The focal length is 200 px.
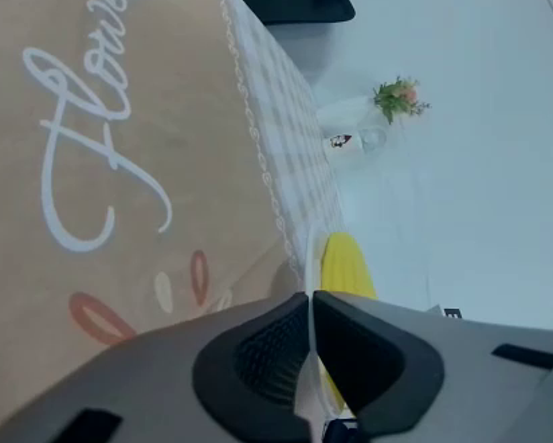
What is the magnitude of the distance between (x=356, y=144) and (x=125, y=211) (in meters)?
0.651

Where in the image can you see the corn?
(341, 265)

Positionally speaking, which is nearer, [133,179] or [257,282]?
[133,179]

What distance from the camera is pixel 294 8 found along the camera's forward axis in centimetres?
49.5

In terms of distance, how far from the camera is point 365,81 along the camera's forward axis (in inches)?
25.29

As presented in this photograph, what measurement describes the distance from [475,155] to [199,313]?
39.58 inches

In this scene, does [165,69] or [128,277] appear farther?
[165,69]

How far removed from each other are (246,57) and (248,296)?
277 millimetres

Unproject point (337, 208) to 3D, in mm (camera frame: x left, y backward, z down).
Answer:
(-202, -652, -41)

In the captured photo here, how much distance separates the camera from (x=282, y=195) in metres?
0.250

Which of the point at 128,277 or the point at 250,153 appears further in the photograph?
the point at 250,153

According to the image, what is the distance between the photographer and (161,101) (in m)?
0.105

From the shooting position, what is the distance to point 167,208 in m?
0.104

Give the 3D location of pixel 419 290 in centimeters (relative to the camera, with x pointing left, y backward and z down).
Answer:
(-64.4, -78.7, 34.0)

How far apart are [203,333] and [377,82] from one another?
0.914m

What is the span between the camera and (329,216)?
19.75 inches

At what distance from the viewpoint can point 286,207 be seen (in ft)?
0.836

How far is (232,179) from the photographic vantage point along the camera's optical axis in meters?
0.163
